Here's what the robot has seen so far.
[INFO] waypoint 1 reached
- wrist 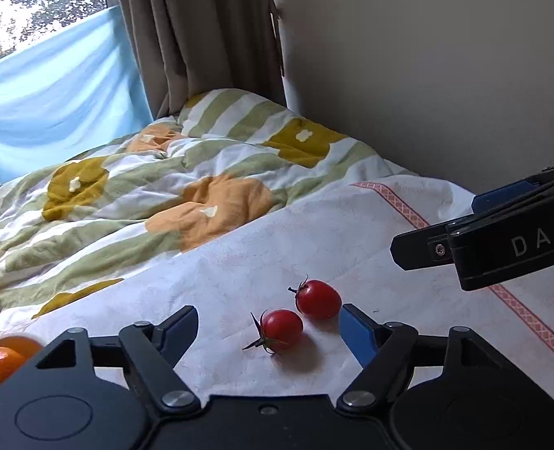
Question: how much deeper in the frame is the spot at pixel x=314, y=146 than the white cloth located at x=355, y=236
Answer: around 49.2 centimeters

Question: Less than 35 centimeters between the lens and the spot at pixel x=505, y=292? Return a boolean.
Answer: true

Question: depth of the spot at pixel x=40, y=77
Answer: around 91.9 centimeters

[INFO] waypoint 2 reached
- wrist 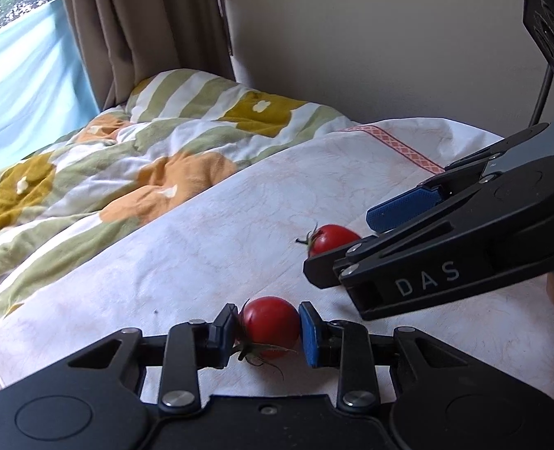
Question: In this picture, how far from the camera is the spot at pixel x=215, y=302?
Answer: around 17.8 centimeters

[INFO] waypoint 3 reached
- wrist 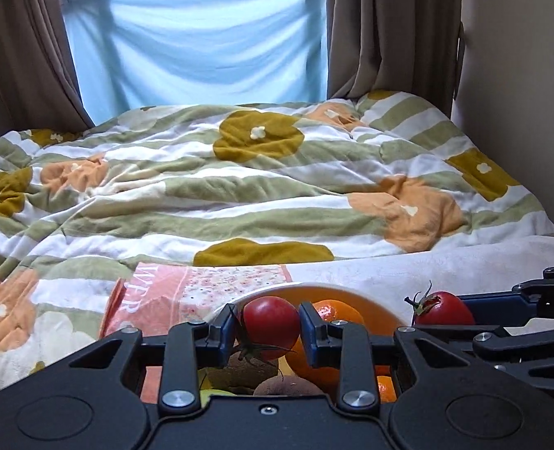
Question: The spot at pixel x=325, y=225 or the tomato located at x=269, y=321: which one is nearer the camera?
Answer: the tomato located at x=269, y=321

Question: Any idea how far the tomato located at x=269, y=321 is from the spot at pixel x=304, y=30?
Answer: around 139.2 centimeters

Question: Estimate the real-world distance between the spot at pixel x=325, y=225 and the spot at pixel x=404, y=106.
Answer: around 67.1 centimeters

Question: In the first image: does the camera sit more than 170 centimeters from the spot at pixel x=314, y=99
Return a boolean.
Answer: false

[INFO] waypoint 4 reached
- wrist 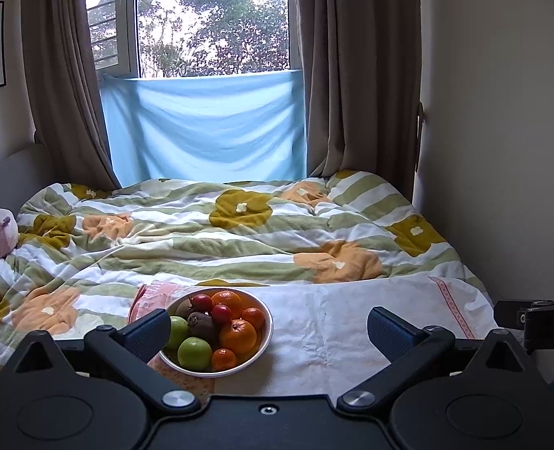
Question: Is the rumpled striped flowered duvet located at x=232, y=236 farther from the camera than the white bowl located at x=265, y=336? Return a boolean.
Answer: true

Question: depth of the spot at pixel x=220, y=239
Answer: around 107.1 centimeters

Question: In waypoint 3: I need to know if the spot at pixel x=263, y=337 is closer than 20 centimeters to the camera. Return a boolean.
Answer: true

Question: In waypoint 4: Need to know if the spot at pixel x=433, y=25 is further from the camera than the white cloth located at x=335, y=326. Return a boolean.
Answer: true

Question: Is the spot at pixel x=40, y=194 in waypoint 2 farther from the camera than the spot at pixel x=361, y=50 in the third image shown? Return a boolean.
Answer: false

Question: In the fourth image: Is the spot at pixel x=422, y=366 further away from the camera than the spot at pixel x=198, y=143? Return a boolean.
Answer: false

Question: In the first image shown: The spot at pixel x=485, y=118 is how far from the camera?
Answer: around 60.4 centimeters

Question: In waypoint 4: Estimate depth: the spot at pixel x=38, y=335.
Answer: around 7.3 centimeters

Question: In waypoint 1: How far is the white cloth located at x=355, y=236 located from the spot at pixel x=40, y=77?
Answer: around 143.0 centimeters

